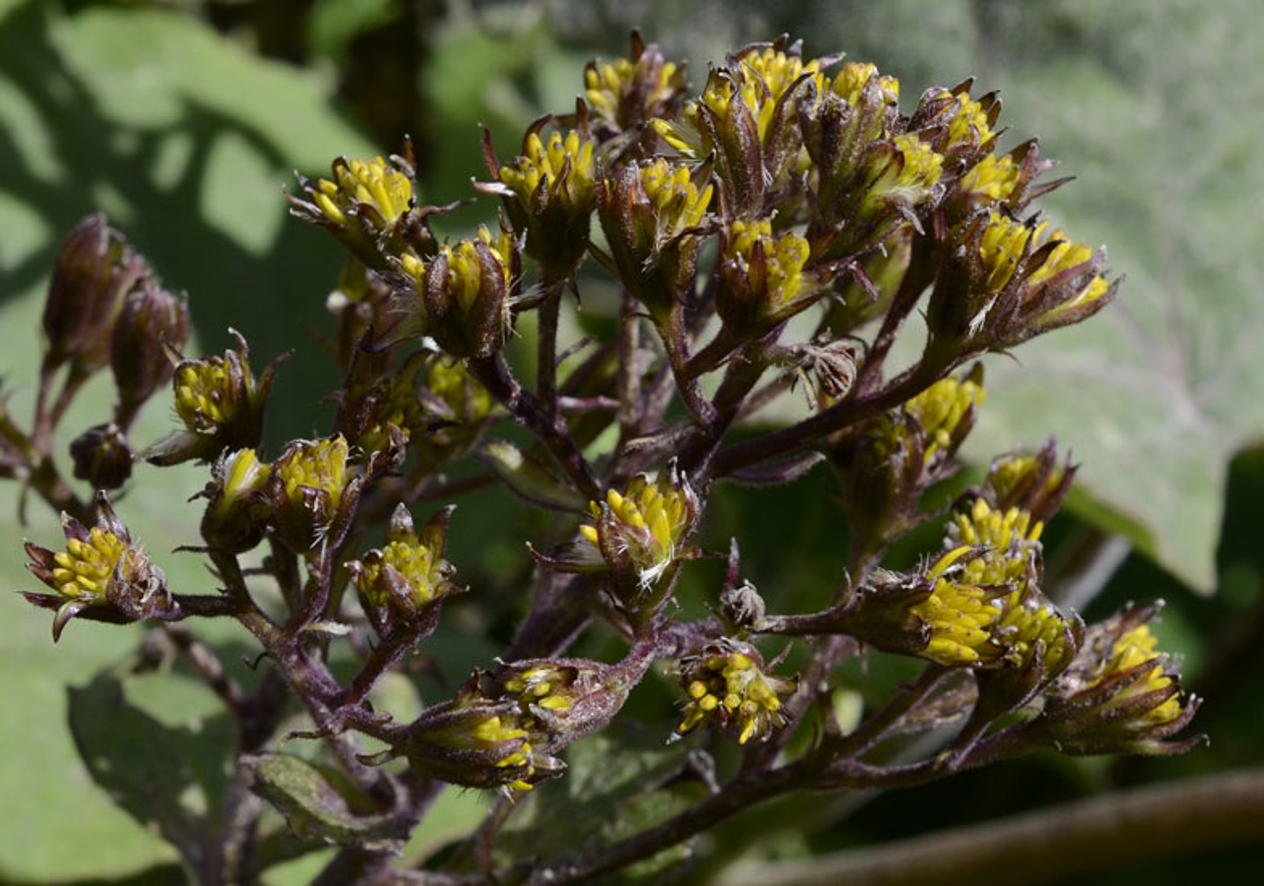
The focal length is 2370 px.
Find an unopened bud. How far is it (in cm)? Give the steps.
Pixel: (87, 293)
Edges: (70, 361), (103, 216)
Size in pixels = sqrt((103 - 70)**2 + (361 - 216)**2) = 149 px
True size ~ 1.2 cm
Depth = focal length * true size / size in pixels = 2370 * 1.2 / 149 = 19.1 cm
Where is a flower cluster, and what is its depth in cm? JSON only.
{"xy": [732, 691], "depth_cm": 14.4}
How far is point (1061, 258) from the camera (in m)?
0.156
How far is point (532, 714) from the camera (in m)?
0.144
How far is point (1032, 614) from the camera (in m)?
0.153
